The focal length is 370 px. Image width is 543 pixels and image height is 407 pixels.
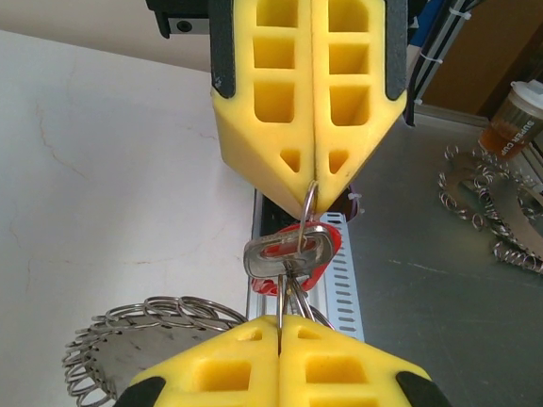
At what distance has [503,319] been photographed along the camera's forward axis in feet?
1.51

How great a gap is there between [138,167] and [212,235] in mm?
147

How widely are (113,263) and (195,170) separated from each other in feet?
0.58

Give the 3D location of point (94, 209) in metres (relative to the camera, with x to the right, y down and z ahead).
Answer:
(-0.210, 0.007, 0.441)

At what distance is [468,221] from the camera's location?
1.861 feet

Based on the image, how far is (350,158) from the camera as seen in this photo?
0.308 ft

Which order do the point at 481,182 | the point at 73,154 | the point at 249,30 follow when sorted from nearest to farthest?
the point at 249,30
the point at 73,154
the point at 481,182

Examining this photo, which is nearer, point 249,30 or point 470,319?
point 249,30

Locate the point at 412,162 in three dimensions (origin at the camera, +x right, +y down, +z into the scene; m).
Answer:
(0.247, -0.072, 0.645)

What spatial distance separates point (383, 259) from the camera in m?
0.48

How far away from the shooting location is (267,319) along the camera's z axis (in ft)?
0.29

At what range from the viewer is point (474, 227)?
0.56m

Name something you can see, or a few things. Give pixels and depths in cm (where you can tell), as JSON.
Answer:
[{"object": "keys", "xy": [291, 250], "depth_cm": 9.9}, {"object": "keyring", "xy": [309, 207]}]

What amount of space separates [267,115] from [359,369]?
6.4cm

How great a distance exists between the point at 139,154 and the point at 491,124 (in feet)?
2.13

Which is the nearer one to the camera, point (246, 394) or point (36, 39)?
point (246, 394)

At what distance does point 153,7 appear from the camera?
0.426 feet

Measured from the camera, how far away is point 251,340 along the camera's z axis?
81mm
